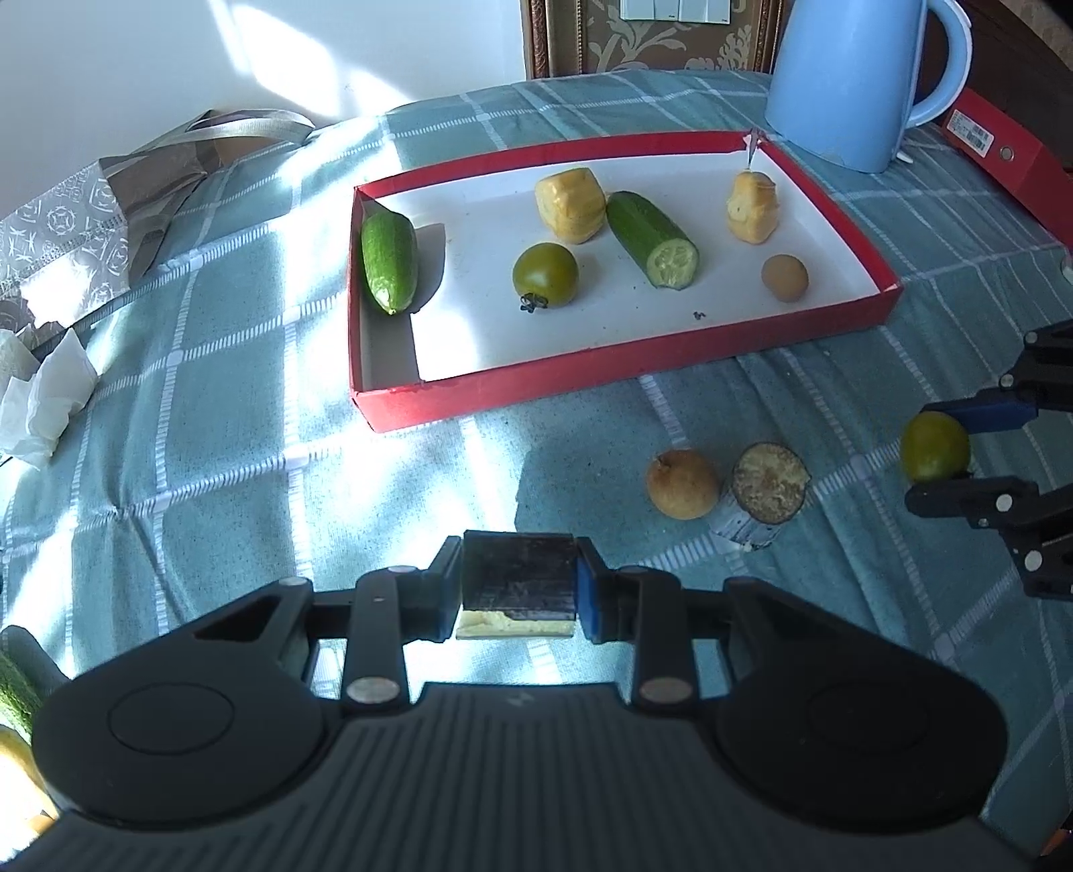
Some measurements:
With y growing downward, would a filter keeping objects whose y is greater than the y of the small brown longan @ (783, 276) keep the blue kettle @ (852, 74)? No
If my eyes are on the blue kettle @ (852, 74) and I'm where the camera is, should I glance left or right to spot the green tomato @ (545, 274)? Left
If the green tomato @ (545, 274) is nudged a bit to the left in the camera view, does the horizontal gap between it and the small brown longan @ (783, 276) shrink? No
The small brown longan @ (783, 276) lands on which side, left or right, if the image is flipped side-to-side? Left
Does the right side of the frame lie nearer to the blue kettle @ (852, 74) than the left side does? Yes
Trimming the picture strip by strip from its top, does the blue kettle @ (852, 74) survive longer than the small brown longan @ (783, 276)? No
